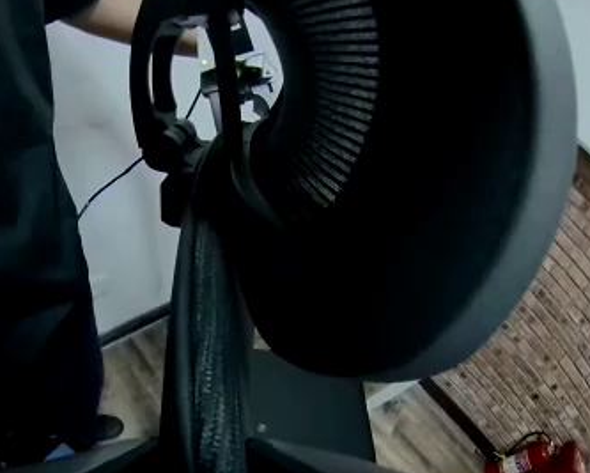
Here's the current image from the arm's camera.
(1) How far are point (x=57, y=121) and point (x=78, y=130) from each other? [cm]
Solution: 5.7 cm
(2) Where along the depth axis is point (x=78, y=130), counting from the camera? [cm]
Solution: 51.2 cm
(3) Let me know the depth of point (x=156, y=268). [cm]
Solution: 96.5 cm
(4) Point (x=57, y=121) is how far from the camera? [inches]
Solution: 18.1 in
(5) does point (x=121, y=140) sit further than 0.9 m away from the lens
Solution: nope
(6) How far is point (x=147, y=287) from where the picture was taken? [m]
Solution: 0.964 m
